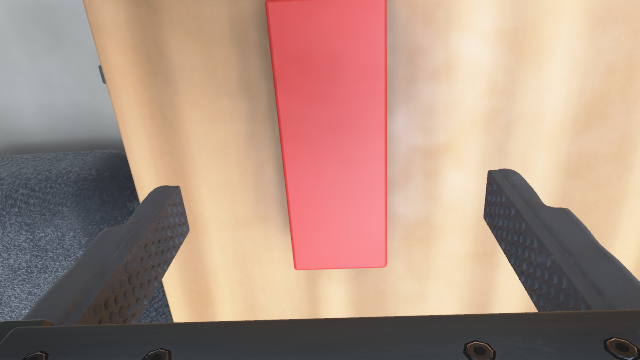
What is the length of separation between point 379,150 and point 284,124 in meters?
0.050

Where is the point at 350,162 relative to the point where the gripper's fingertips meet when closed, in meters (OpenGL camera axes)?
(0.012, 0.017, -0.066)

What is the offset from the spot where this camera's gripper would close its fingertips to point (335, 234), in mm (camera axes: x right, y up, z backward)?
(4, -23, -85)

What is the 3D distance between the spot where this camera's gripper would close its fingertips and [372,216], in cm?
8.4

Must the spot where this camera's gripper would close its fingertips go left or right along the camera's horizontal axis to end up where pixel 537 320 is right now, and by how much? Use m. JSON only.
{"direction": "right", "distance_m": 0.031}

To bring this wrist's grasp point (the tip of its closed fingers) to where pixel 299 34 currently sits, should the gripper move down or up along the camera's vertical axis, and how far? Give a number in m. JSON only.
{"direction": "up", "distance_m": 0.075}

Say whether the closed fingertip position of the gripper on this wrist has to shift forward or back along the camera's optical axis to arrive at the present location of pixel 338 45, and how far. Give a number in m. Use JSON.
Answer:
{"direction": "forward", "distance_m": 0.041}

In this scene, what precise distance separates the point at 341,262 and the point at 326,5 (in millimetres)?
140

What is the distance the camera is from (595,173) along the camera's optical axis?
268 millimetres

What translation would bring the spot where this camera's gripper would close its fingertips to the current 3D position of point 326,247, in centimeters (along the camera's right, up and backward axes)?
(-0.1, -3.1, -8.9)

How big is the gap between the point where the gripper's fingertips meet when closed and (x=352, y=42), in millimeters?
83

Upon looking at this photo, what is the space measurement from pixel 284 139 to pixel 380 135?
0.049 meters

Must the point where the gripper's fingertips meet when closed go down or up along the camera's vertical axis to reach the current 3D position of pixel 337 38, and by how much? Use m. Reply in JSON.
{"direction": "up", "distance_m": 0.073}

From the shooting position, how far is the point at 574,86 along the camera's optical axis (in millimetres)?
246

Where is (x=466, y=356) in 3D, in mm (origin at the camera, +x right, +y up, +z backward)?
(22, -27, -66)

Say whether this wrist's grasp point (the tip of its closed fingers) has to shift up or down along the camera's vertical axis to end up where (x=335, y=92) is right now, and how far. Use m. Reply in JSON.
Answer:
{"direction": "up", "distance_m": 0.050}

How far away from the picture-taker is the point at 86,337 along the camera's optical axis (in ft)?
0.249

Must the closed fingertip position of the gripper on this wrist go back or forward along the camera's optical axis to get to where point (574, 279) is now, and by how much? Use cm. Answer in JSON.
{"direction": "back", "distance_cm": 6.4}

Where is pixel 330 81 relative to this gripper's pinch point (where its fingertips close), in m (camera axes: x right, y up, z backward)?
(0.001, 0.055, -0.048)

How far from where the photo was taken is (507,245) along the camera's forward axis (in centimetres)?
13.8
